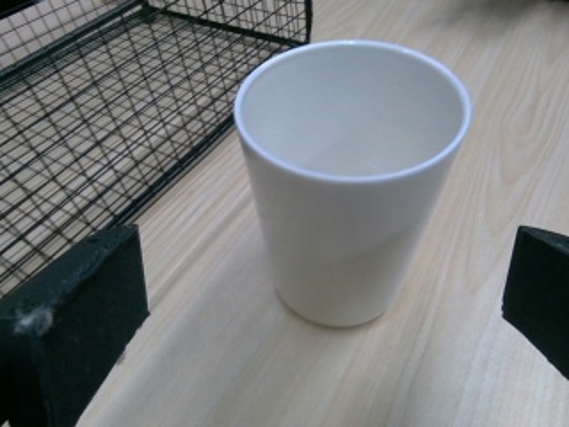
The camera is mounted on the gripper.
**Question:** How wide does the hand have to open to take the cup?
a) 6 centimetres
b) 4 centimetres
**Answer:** a

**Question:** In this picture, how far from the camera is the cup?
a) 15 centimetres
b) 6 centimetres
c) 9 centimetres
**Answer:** a

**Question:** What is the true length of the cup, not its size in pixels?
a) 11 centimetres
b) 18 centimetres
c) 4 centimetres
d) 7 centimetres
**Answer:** a

